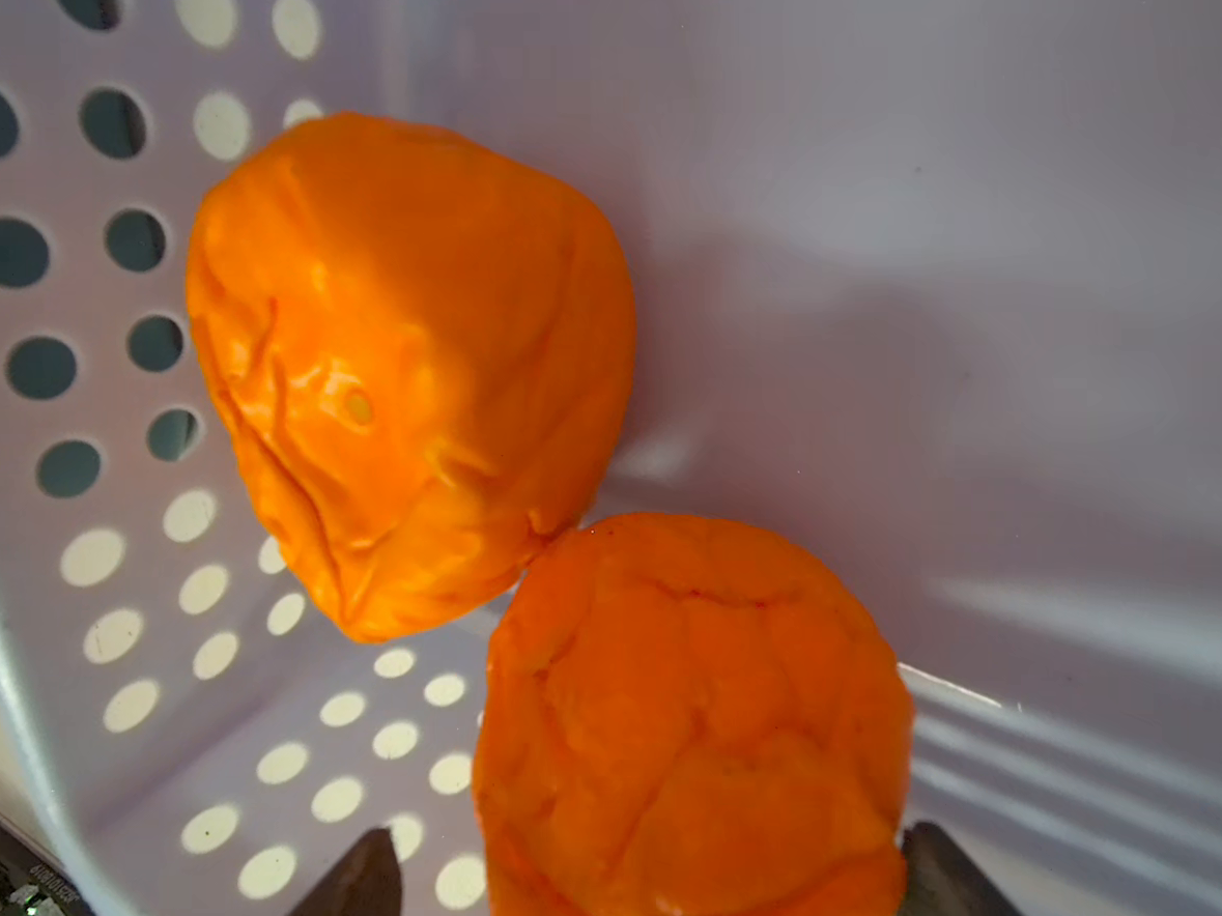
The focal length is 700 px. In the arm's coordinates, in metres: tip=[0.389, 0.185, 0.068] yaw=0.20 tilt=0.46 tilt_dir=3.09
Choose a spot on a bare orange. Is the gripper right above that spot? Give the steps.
Bare orange: pixel (685, 763)
Where the gripper would land: (660, 865)
Gap right in the picture ≈ 0.004 m
Gap up in the picture ≈ 0.018 m
Picture right, in the arm's axes = (cos(yaw), sin(yaw)) = (cos(0.20), sin(0.20)) = (0.980, 0.199)
Picture up, in the arm's axes = (-sin(yaw), cos(yaw)) = (-0.199, 0.980)
Move = gap right × picture right + gap up × picture up = 0.004 × (0.980, 0.199) + 0.018 × (-0.199, 0.980) = (0.000, 0.018) m
Target = tip + move = (0.389, 0.185) + (0.000, 0.018) = (0.389, 0.203) m
Length of the move = √(0.000² + 0.018²) = 0.018 m
Lined up (within 0.02 m)? 0.018 < 0.02, so yes
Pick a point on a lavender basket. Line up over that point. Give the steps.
Lavender basket: pixel (1203, 279)
Where the gripper would land: (660, 865)
Gap right in the picture ≈ 0.054 m
Gap up in the picture ≈ 0.072 m
Picture right, in the arm's axes = (cos(yaw), sin(yaw)) = (cos(0.20), sin(0.20)) = (0.980, 0.199)
Picture up, in the arm's axes = (-sin(yaw), cos(yaw)) = (-0.199, 0.980)
Move = gap right × picture right + gap up × picture up = 0.054 × (0.980, 0.199) + 0.072 × (-0.199, 0.980) = (0.039, 0.081) m
Target = tip + move = (0.389, 0.185) + (0.039, 0.081) = (0.428, 0.266) m
Length of the move = √(0.039² + 0.081²) = 0.090 m
Lined up before the move (within 0.02 m)? 0.090 ≥ 0.02, so no
